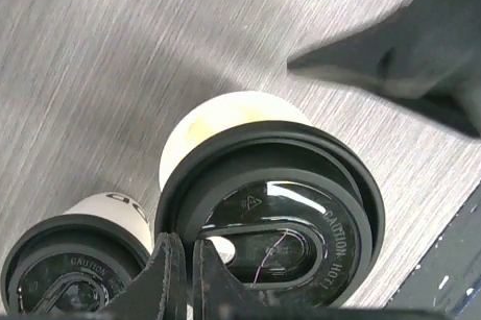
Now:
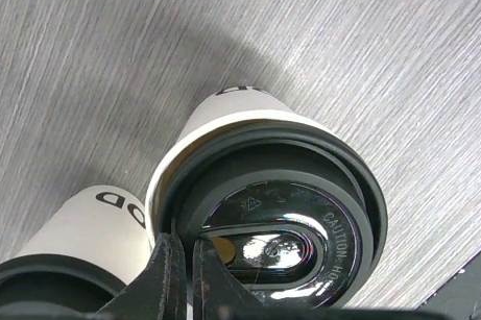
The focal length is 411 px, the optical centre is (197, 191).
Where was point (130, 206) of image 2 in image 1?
[135, 206]
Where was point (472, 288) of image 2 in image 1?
[428, 283]
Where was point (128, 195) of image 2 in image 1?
[132, 199]
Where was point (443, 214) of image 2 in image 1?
[395, 213]
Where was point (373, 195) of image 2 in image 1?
moved
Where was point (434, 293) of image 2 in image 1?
[398, 289]
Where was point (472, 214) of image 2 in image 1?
[418, 213]
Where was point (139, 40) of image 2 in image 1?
[144, 70]
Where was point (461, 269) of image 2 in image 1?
[417, 265]
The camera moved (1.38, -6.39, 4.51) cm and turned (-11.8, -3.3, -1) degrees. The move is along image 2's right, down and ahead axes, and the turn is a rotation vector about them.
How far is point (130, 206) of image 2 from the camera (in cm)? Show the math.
Match in image 1: (135, 206)
Lens distortion: small
Corrected for the turn = (135, 206) rotated by (11.8, 3.3, 1) degrees = (159, 120)
Disparity in y = 120 - 206 = -86 px
Pixels from centre = 120 - 191 = -71 px
Depth = (focal length * move down - pixels from centre * move ahead) / disparity = (411 * (-6.39) - (-71) * 4.51) / (-86) = (-2626.29 - (-320.21)) / (-86) = -2306.08 / (-86) = 26.8 cm
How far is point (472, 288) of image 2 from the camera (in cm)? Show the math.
Match in image 1: (428, 283)
Lens distortion: small
Corrected for the turn = (428, 283) rotated by (11.8, 3.3, 1) degrees = (453, 203)
Disparity in y = 203 - 288 = -85 px
Pixels from centre = 203 - 191 = 12 px
Depth = (focal length * move down - pixels from centre * move ahead) / disparity = (411 * (-6.39) - 12 * 4.51) / (-85) = (-2626.29 - 54.12) / (-85) = -2680.41 / (-85) = 31.5 cm
